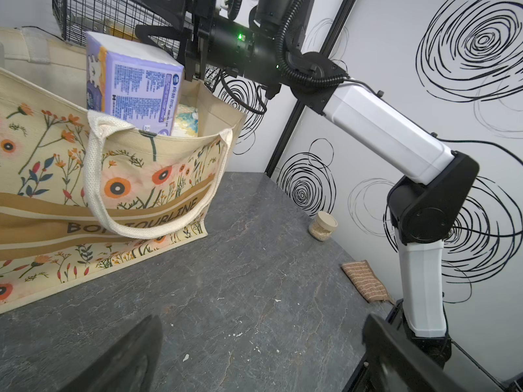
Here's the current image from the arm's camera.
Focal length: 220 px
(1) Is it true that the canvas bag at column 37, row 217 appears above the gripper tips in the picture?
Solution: Yes.
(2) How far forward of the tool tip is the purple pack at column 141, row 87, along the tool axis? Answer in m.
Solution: Counting only the direction the gripper points, the purple pack at column 141, row 87 is ahead of the jaw tips by 0.230 metres.
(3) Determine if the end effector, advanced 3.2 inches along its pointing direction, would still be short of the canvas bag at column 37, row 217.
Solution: Yes
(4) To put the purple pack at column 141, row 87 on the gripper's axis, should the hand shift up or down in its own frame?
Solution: In the tool frame, pointing straight at the purple pack at column 141, row 87 requires the gripper to move up.
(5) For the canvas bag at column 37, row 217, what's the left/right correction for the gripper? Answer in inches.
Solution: Lining my fingers up with the canvas bag at column 37, row 217 takes a sideways move of 11.0 inches left.
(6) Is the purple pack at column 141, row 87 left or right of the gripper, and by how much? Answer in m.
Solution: I need to move sideways to line up with the purple pack at column 141, row 87, and the move is 0.147 metres left.
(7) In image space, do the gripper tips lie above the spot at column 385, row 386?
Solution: Yes.
